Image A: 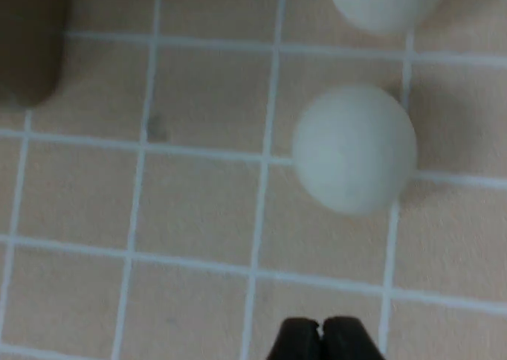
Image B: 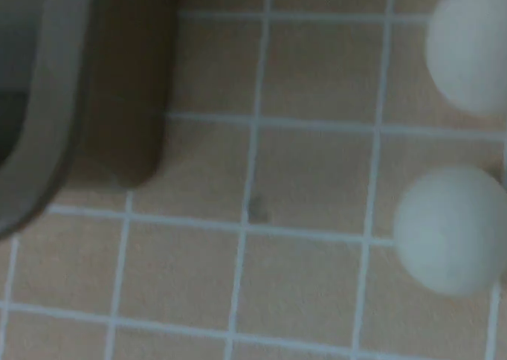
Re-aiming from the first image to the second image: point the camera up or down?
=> up
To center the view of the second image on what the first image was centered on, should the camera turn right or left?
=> right
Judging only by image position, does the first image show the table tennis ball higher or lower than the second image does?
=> higher
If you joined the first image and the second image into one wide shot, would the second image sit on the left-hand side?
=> yes
